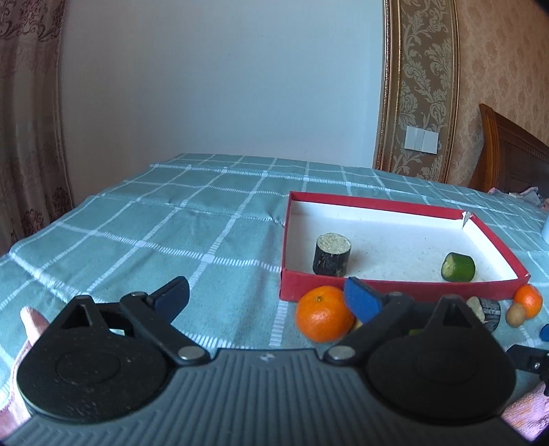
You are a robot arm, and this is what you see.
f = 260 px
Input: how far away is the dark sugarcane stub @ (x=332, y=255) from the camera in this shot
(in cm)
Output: 21.8 centimetres
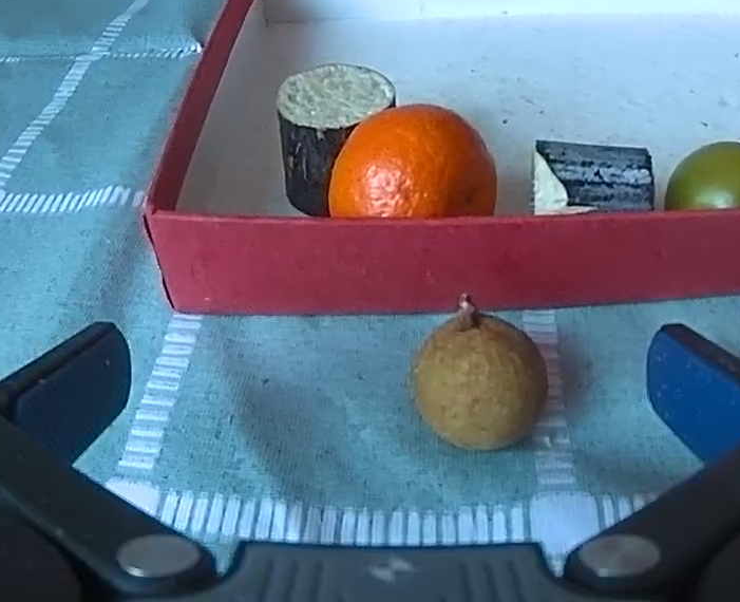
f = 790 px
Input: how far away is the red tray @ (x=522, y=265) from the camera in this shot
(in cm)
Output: 18.0 centimetres
